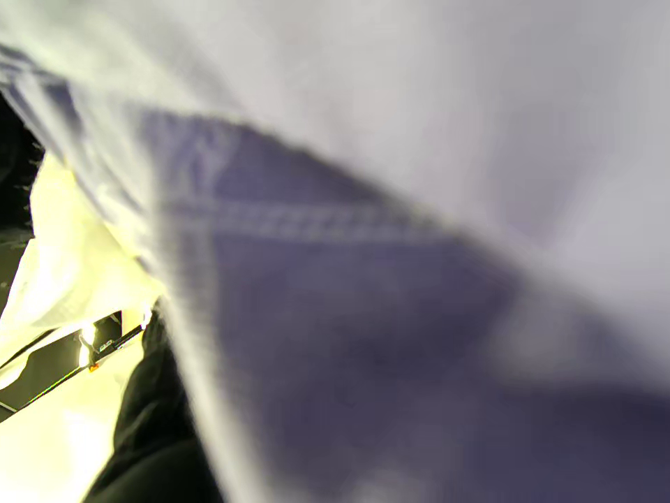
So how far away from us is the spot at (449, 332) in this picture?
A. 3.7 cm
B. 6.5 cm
B

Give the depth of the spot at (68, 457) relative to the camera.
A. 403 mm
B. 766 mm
B

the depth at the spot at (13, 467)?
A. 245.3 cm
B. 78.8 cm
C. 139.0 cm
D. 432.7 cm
B

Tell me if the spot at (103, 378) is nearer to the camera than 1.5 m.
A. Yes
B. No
A

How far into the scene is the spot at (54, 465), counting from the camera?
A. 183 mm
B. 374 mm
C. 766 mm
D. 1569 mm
C

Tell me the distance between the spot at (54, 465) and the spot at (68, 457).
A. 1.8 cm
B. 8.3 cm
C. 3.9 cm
C

